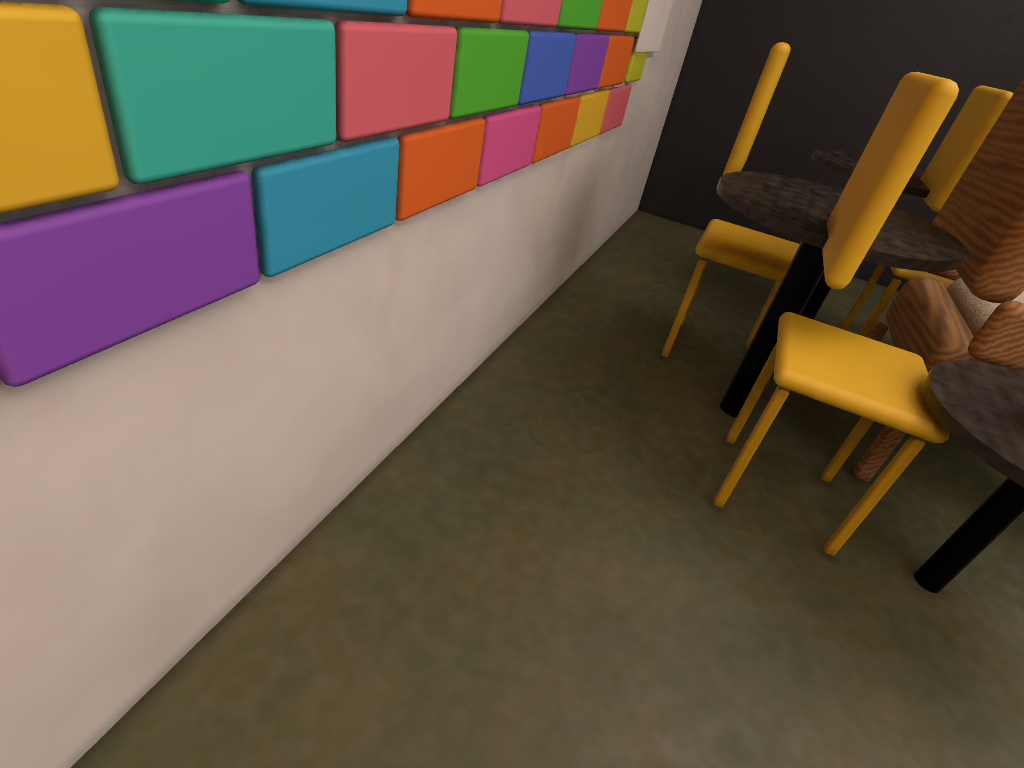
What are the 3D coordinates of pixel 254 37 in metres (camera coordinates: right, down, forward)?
(-0.317, -0.426, 0.684)

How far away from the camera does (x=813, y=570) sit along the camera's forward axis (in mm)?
1522

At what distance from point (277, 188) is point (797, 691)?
4.702 feet

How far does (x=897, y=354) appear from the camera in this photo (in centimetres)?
155.2

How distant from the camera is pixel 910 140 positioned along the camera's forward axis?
1.05 metres

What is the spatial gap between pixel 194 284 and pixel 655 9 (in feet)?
7.58

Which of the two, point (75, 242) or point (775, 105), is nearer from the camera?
point (75, 242)

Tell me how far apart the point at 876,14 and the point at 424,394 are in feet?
10.69

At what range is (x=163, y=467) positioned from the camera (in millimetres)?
842

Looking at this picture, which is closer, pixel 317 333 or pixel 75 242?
pixel 75 242

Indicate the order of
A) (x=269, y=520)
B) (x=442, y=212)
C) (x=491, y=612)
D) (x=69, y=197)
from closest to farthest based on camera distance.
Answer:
1. (x=69, y=197)
2. (x=269, y=520)
3. (x=491, y=612)
4. (x=442, y=212)

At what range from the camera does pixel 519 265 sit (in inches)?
79.74

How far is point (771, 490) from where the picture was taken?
1.76 m

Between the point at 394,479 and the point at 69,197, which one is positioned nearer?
the point at 69,197

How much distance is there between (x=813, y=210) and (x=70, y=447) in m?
1.77

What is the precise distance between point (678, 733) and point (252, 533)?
0.94 meters

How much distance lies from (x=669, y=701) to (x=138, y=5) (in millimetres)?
1403

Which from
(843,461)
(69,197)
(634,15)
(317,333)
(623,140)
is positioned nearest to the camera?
(69,197)

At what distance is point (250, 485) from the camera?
3.465ft

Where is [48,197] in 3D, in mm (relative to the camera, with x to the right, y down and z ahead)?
(-456, -183, 546)

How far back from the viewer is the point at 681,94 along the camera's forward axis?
11.544 ft

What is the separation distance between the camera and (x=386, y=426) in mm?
1509

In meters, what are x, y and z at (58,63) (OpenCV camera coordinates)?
(-0.418, -0.295, 0.512)
